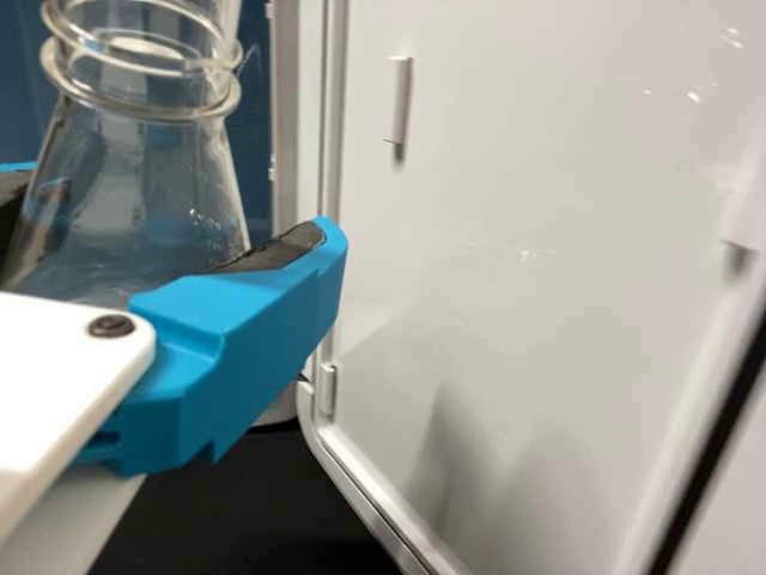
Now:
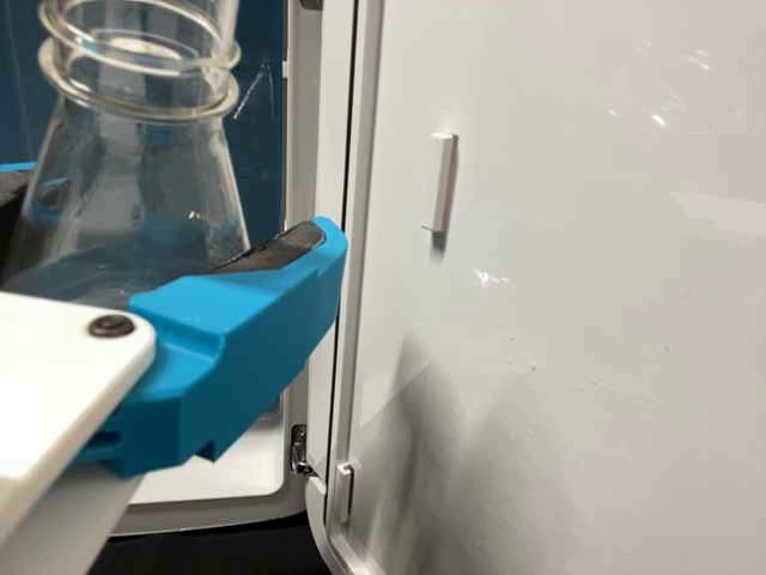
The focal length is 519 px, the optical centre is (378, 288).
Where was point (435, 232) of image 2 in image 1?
[395, 144]
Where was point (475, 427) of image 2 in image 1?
[429, 306]
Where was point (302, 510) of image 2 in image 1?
[294, 416]
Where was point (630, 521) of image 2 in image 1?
[536, 353]
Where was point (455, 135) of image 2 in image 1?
[410, 58]
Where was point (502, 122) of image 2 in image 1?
[443, 42]
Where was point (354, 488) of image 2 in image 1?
[338, 384]
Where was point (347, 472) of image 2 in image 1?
[330, 370]
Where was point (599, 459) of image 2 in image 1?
[515, 309]
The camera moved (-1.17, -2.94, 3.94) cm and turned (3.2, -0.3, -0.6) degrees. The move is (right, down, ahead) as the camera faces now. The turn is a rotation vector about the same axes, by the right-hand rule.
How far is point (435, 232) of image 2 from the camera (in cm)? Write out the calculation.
Same point in image 1: (395, 144)
Lens distortion: small
Corrected for the turn = (395, 144) rotated by (-3.2, 0.3, 0.6) degrees = (399, 175)
Parallax in y = 175 - 232 = -57 px
Pixels from centre = 175 - 288 = -113 px
Depth = (focal length · move down - pixels from centre · move ahead) / parallax = (519 · (-2.94) - (-113) · 3.94) / (-57) = (-1525.86 - (-445.22)) / (-57) = -1080.64 / (-57) = 19.0 cm
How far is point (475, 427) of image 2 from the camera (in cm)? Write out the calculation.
Same point in image 1: (429, 306)
Lens distortion: small
Corrected for the turn = (429, 306) rotated by (-3.2, 0.3, 0.6) degrees = (432, 336)
Parallax in y = 336 - 427 = -91 px
Pixels from centre = 336 - 288 = 48 px
Depth = (focal length · move down - pixels from centre · move ahead) / parallax = (519 · (-2.94) - 48 · 3.94) / (-91) = (-1525.86 - 189.12) / (-91) = -1714.98 / (-91) = 18.8 cm
